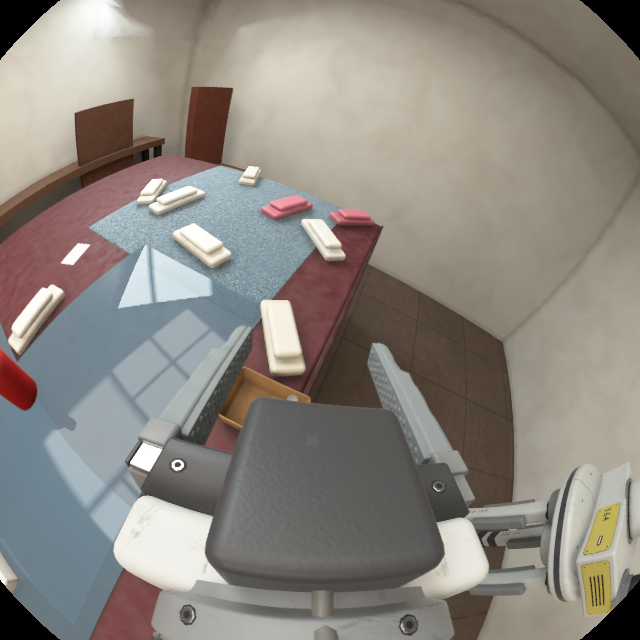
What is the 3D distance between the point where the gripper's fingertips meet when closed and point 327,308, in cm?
59.2

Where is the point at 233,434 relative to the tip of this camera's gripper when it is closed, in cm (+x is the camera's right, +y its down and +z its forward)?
(-17.3, 21.8, 28.7)

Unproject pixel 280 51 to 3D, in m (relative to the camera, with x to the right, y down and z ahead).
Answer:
(-0.327, -2.221, 1.166)

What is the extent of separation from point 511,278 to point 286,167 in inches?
91.44

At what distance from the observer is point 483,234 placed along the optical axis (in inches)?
67.11

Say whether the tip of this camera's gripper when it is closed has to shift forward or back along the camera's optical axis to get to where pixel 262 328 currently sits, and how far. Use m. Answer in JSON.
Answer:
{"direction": "forward", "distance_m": 0.476}

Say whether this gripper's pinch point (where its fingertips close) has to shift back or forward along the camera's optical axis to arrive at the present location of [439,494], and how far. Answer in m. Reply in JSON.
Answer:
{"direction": "back", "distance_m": 0.119}

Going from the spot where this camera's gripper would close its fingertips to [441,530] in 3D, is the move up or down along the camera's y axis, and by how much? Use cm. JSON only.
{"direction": "down", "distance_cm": 3.0}

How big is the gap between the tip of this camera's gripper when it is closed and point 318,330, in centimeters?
52.5

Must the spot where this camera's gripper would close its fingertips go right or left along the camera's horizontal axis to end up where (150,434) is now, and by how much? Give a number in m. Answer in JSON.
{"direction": "left", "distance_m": 0.048}

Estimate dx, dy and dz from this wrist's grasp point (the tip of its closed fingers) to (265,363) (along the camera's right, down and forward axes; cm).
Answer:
(-12.5, 8.7, 41.5)

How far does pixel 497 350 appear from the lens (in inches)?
84.72

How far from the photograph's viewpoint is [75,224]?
0.669 m

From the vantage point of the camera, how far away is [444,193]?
1636 mm

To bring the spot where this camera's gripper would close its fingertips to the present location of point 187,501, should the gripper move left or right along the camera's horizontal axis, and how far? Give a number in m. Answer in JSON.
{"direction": "left", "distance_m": 0.023}

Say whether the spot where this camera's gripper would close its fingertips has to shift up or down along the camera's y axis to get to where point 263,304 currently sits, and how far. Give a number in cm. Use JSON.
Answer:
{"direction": "up", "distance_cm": 5.9}

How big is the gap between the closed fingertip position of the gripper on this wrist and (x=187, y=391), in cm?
9.4

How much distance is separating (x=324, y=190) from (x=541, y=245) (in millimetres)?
2024

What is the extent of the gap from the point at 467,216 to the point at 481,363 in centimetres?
131.3

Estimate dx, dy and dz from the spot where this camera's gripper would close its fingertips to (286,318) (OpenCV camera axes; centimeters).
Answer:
(-7.7, -2.2, 44.2)
